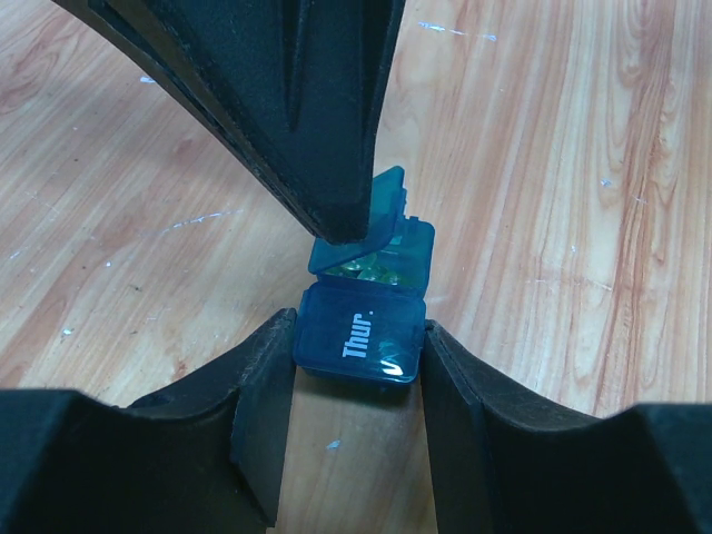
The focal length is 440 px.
1. From the camera, how far is point (92, 157) (metres)?
about 0.20 m
2. Work out how far point (526, 115) is from the camera's viewpoint. Measure in metres.
about 0.20 m
3. What's the depth of point (688, 165) in this frame (metres)?
about 0.19 m
